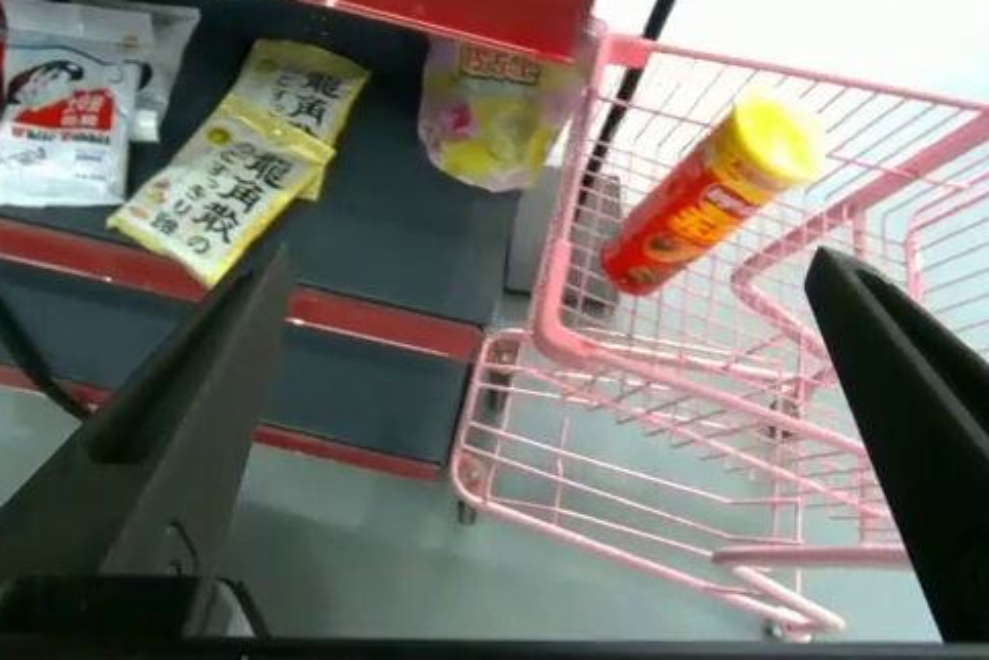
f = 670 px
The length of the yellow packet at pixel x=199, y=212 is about 18.3 centimeters.
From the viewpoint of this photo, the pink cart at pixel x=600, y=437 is 118.6 centimeters away.
